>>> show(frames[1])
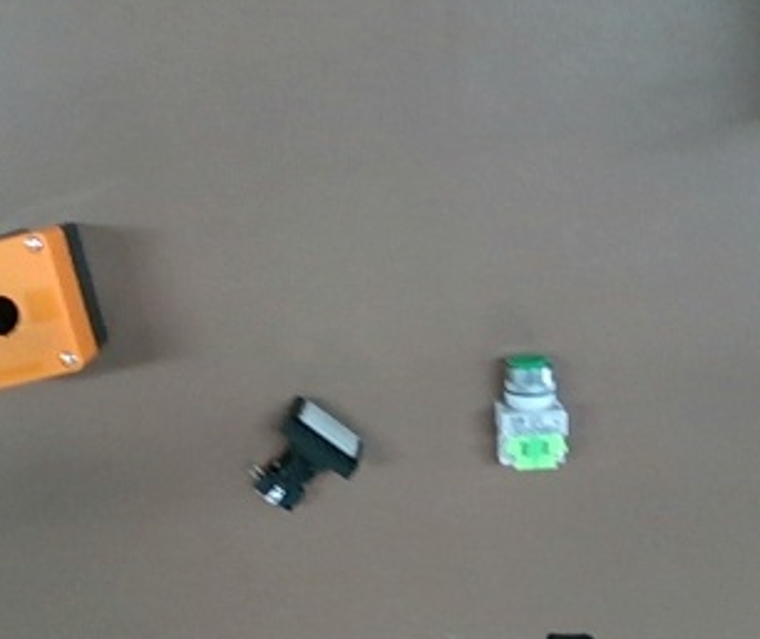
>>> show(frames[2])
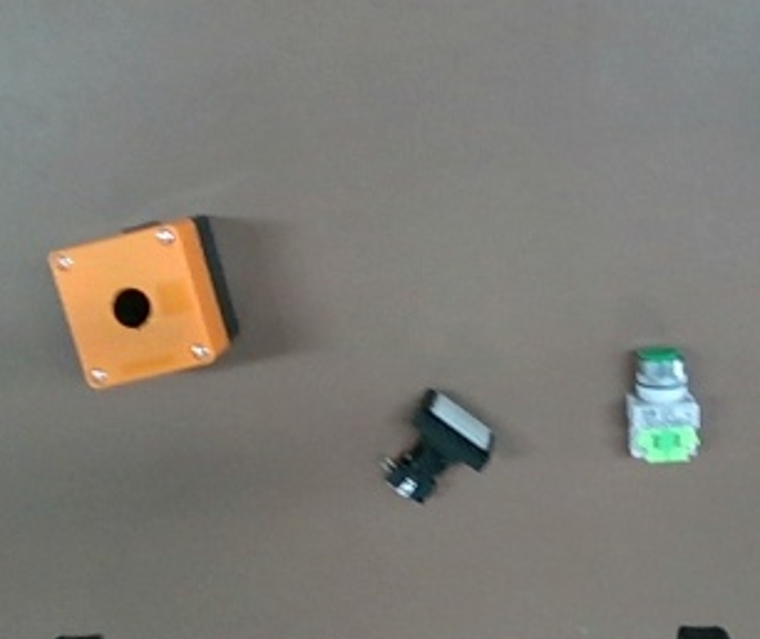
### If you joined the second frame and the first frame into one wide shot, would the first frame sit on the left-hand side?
no

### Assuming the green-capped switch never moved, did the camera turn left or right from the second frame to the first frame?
right

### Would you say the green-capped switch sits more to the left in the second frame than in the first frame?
no

